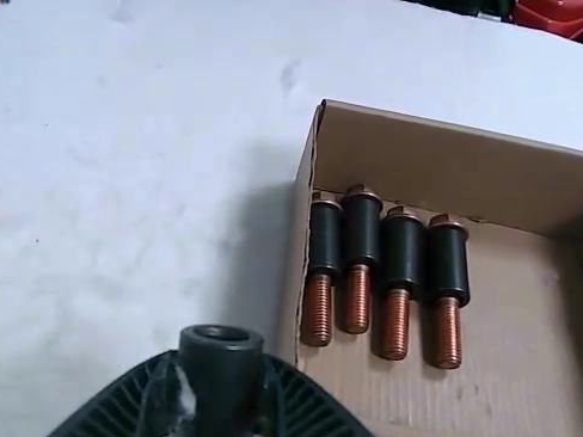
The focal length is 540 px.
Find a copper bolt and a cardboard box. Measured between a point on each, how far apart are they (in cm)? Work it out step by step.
Copper bolt: at (394, 343), depth: about 22.2 cm
Cardboard box: at (509, 432), depth: about 21.2 cm
Difference in the image plane: about 5.4 cm
Depth difference = 22.2 - 21.2 = 1.0 cm
Total distance = sqrt(difference in the image plane^2 + depth difference^2) = sqrt(5.4^2 + 1.0^2) = 5.5 cm
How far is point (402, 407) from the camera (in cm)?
21.3
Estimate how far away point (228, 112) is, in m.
0.30
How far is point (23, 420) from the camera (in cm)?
19.4
